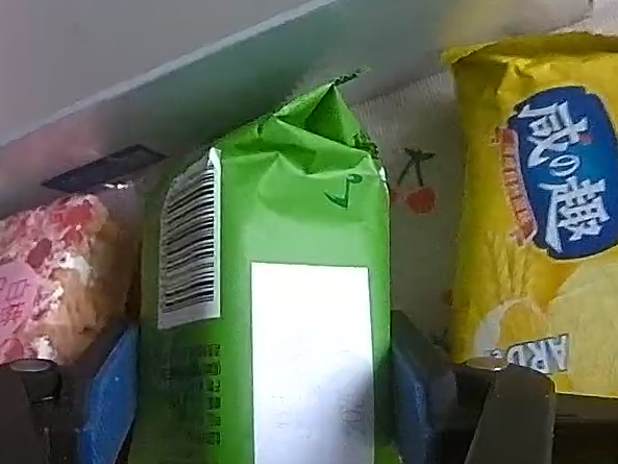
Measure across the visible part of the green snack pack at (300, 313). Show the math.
True span ≈ 4.0 cm
Endpoints: (143, 319), (388, 311)
Span in the image = √((388 − 143)² + (319 − 311)²) = 245 px
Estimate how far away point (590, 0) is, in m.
0.161
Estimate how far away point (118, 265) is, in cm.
17.0
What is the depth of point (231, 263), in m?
0.114
